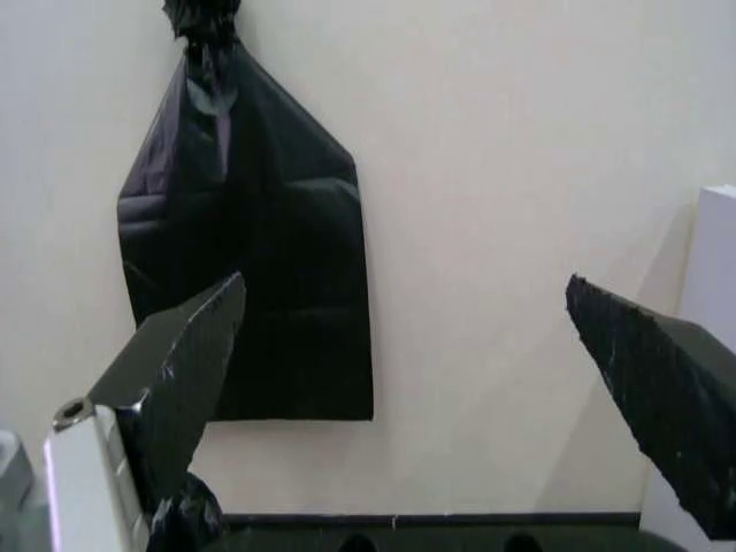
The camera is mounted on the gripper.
- What depth does the camera see pixel (191, 122) at? Tell me briefly.
- Maybe 42 cm.
- What depth does the camera see pixel (106, 190) at? Tell me briefly.
- Maybe 47 cm.
- What depth does the camera see pixel (721, 317) at? Tell me briefly.
- Maybe 38 cm.
- What depth does the camera see pixel (553, 441) at? Tell me briefly.
- Maybe 51 cm.
- What depth does the camera see pixel (539, 212) at? Tell me briefly.
- Maybe 43 cm.
- What depth does the camera see pixel (330, 212) at? Tell me briefly.
- Maybe 43 cm.
